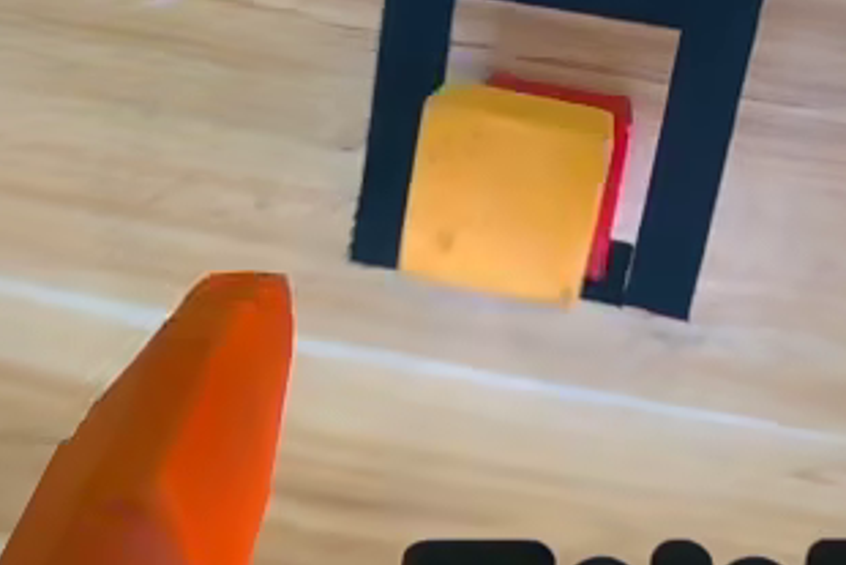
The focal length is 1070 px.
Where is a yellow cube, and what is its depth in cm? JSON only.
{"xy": [508, 165], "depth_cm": 22.5}
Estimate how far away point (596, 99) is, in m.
0.297
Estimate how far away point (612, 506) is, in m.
0.338
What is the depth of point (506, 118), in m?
0.223
